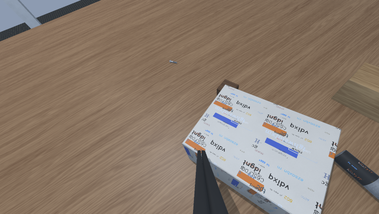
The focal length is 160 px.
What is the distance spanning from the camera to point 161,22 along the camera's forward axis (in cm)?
45.8

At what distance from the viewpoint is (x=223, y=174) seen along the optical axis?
0.164 m

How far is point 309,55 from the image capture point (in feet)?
0.980

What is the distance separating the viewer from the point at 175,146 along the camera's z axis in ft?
0.768

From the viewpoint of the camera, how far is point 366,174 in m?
0.167

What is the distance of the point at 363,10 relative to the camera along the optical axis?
354mm

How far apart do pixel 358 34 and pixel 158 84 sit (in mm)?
413

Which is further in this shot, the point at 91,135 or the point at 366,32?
the point at 366,32

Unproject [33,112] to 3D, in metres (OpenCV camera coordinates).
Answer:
(-0.321, 0.011, 0.320)

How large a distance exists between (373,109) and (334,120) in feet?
0.141

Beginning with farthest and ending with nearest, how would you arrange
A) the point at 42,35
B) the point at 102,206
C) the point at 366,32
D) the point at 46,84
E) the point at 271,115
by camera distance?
the point at 42,35 > the point at 46,84 > the point at 366,32 > the point at 102,206 > the point at 271,115

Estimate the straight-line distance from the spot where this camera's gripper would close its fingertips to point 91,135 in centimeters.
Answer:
21.4

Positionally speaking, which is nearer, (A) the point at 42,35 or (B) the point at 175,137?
(B) the point at 175,137

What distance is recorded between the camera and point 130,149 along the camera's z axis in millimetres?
242

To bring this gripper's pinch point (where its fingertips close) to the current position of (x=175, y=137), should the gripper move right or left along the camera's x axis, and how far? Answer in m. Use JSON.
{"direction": "left", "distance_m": 0.033}

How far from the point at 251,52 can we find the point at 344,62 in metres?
0.159

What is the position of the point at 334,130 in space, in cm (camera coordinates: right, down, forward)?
(14.5, 2.4, 15.6)

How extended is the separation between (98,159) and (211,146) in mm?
183

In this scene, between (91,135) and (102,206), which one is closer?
(102,206)

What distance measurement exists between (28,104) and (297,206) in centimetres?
49.0

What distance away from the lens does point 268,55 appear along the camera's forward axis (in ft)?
1.038

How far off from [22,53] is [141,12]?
38.2 centimetres

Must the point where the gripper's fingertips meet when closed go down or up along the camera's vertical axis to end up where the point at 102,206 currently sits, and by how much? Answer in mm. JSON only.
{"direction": "down", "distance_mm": 85}

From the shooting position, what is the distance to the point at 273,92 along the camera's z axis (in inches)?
10.37

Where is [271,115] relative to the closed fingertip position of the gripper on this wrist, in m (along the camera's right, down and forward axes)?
(0.081, -0.034, 0.024)

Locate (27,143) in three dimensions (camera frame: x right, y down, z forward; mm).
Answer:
(-286, 66, 276)

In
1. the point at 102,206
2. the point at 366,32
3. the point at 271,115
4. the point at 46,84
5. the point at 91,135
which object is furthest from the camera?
the point at 46,84
